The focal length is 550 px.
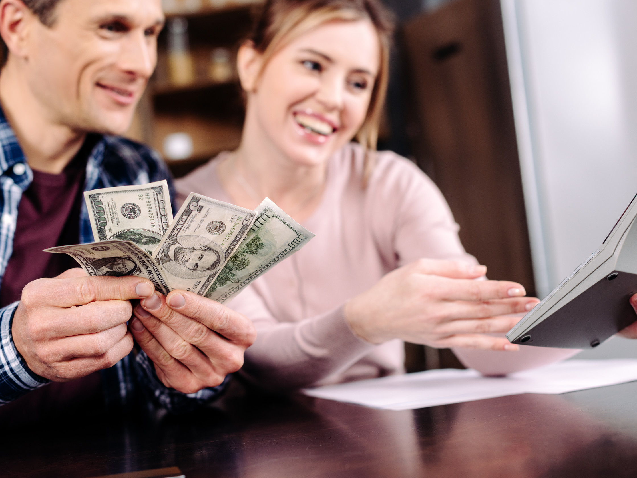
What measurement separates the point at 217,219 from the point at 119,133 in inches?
25.3

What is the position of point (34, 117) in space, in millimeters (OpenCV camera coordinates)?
(-626, -269, 1208)

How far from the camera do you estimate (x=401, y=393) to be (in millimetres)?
977

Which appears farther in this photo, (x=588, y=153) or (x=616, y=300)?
(x=588, y=153)

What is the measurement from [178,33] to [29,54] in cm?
218

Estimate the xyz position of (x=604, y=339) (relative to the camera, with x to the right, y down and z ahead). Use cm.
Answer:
(50, 18, 98)

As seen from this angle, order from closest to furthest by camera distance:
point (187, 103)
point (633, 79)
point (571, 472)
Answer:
1. point (571, 472)
2. point (633, 79)
3. point (187, 103)

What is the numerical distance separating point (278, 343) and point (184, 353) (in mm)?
312

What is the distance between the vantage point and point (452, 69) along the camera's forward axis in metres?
2.76

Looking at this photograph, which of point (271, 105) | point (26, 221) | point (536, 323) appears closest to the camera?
point (536, 323)

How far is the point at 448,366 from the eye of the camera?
8.58ft

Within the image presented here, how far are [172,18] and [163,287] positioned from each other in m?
2.75

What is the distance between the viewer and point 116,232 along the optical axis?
28.7 inches

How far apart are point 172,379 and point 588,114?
7.26 ft

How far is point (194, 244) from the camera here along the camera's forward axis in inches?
29.1

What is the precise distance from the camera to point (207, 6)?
3080 millimetres

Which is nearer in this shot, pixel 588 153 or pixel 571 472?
pixel 571 472

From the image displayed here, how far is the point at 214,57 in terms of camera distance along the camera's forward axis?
10.7 feet

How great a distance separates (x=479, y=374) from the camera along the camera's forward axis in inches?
45.3

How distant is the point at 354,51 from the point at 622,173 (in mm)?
1531

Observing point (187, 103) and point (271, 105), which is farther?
point (187, 103)

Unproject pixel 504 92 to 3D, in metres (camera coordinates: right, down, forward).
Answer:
(0.85, -0.67, 2.53)

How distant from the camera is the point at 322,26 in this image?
4.42ft
